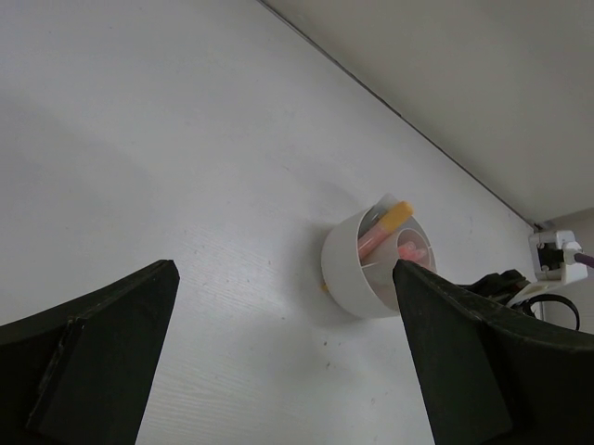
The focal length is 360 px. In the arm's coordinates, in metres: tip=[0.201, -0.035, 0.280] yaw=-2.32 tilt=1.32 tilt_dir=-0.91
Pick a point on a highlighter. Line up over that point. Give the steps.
Highlighter: pixel (401, 212)
Spot straight below the gripper: (149, 331)
Gap right in the picture ≈ 0.251 m
Gap up in the picture ≈ 0.144 m
Picture right, in the arm's axes = (cos(yaw), sin(yaw)) = (cos(-2.32), sin(-2.32)) = (-0.681, -0.732)
Picture up, in the arm's axes = (-sin(yaw), cos(yaw)) = (0.732, -0.681)
Move = gap right × picture right + gap up × picture up = 0.251 × (-0.681, -0.732) + 0.144 × (0.732, -0.681) = (-0.066, -0.282) m
Goal = tip + move = (0.201, -0.035) + (-0.066, -0.282) = (0.135, -0.317) m
Distance to move = √((-0.066)² + (-0.282)²) = 0.290 m
Lined up to begin with (within 0.02 m)? 0.290 ≥ 0.02, so no
